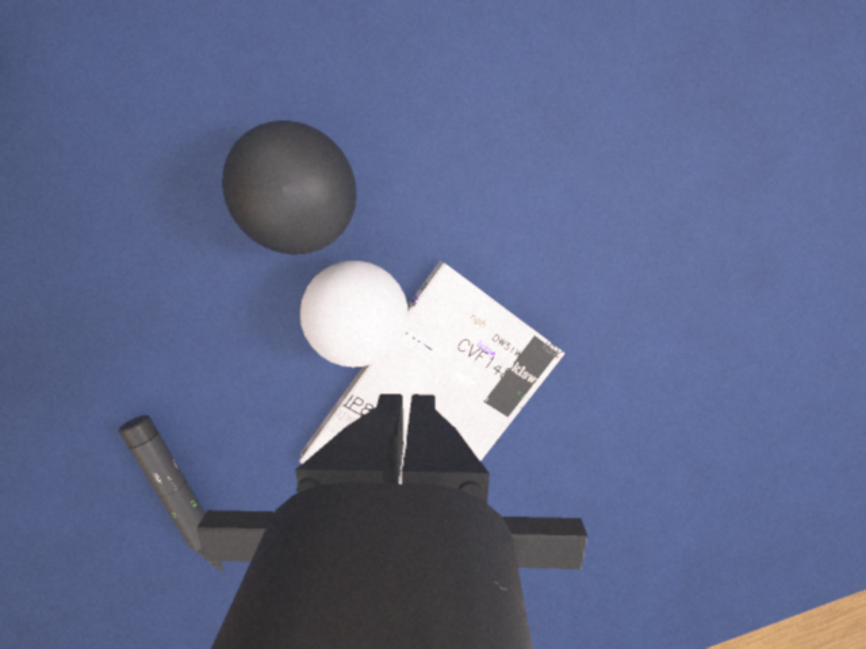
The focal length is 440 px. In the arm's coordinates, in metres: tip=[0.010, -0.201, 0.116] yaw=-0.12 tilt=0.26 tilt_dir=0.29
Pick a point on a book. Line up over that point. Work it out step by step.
Book: at (452, 364)
Going straight down, the gripper lands at: (375, 324)
Error right in the picture ~ 0.060 m
Error up in the picture ~ -0.049 m
Picture right, in the arm's axes = (cos(yaw), sin(yaw)) = (cos(-0.12), sin(-0.12)) = (0.993, -0.120)
Picture up, in the arm's axes = (-sin(yaw), cos(yaw)) = (0.120, 0.993)
Move = error right * picture right + error up * picture up = 0.060 * (0.993, -0.120) + (-0.049) * (0.120, 0.993) = (0.054, -0.056) m
Target = tip + move = (0.010, -0.201) + (0.054, -0.056) = (0.064, -0.257) m
Distance to move = sqrt(0.054**2 + (-0.056)**2) = 0.078 m
Lined up to begin with (within 0.02 m)? 0.078 >= 0.02, so no
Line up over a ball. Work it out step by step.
Ball: at (353, 314)
Going straight down, the gripper lands at: (375, 324)
Error right in the picture ~ -0.012 m
Error up in the picture ~ 0.008 m
Picture right, in the arm's axes = (cos(yaw), sin(yaw)) = (cos(-0.12), sin(-0.12)) = (0.993, -0.120)
Picture up, in the arm's axes = (-sin(yaw), cos(yaw)) = (0.120, 0.993)
Move = error right * picture right + error up * picture up = -0.012 * (0.993, -0.120) + 0.008 * (0.120, 0.993) = (-0.011, 0.009) m
Target = tip + move = (0.010, -0.201) + (-0.011, 0.009) = (-0.001, -0.192) m
Distance to move = sqrt((-0.011)**2 + 0.009**2) = 0.014 m
Lined up to begin with (within 0.02 m)? 0.014 < 0.02, so yes
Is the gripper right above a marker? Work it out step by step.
Marker: at (165, 479)
Going straight down, the gripper lands at: (375, 324)
Error right in the picture ~ -0.141 m
Error up in the picture ~ -0.115 m
Picture right, in the arm's axes = (cos(yaw), sin(yaw)) = (cos(-0.12), sin(-0.12)) = (0.993, -0.120)
Picture up, in the arm's axes = (-sin(yaw), cos(yaw)) = (0.120, 0.993)
Move = error right * picture right + error up * picture up = -0.141 * (0.993, -0.120) + (-0.115) * (0.120, 0.993) = (-0.154, -0.097) m
Target = tip + move = (0.010, -0.201) + (-0.154, -0.097) = (-0.144, -0.298) m
Distance to move = sqrt((-0.154)**2 + (-0.097)**2) = 0.182 m
Lined up (within 0.02 m)? 0.182 >= 0.02, so no
